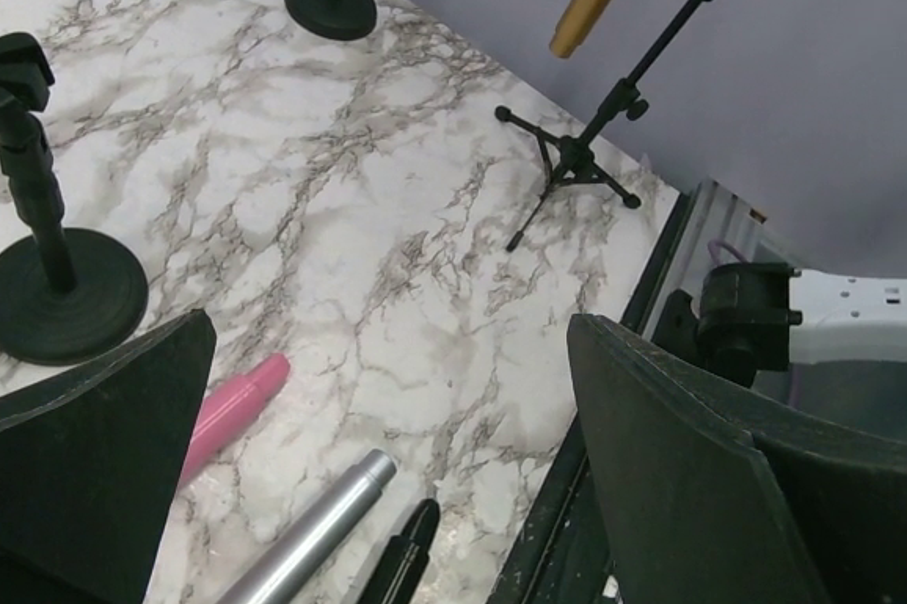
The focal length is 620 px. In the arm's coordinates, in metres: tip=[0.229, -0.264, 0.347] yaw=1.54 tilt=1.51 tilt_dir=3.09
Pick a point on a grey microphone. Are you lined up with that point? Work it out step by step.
Grey microphone: pixel (306, 545)
Going straight down, the gripper lands at: (261, 557)
Error right in the picture ≈ 0.027 m
Error up in the picture ≈ 0.008 m
Picture right, in the arm's axes = (cos(yaw), sin(yaw)) = (cos(1.54), sin(1.54)) = (0.031, 1.000)
Picture up, in the arm's axes = (-sin(yaw), cos(yaw)) = (-1.000, 0.031)
Move = error right × picture right + error up × picture up = 0.027 × (0.031, 1.000) + 0.008 × (-1.000, 0.031) = (-0.007, 0.027) m
Goal = tip + move = (0.229, -0.264) + (-0.007, 0.027) = (0.222, -0.237) m
Length of the move = √((-0.007)² + 0.027²) = 0.028 m
Lined up (within 0.02 m)? 0.028 ≥ 0.02, so no
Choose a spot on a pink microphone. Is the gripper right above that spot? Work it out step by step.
Pink microphone: pixel (236, 403)
Going straight down, the gripper lands at: (261, 557)
Error right in the picture ≈ -0.032 m
Error up in the picture ≈ 0.094 m
Picture right, in the arm's axes = (cos(yaw), sin(yaw)) = (cos(1.54), sin(1.54)) = (0.031, 1.000)
Picture up, in the arm's axes = (-sin(yaw), cos(yaw)) = (-1.000, 0.031)
Move = error right × picture right + error up × picture up = -0.032 × (0.031, 1.000) + 0.094 × (-1.000, 0.031) = (-0.095, -0.029) m
Goal = tip + move = (0.229, -0.264) + (-0.095, -0.029) = (0.134, -0.293) m
Length of the move = √((-0.095)² + (-0.029)²) = 0.099 m
Lined up (within 0.02 m)? 0.099 ≥ 0.02, so no
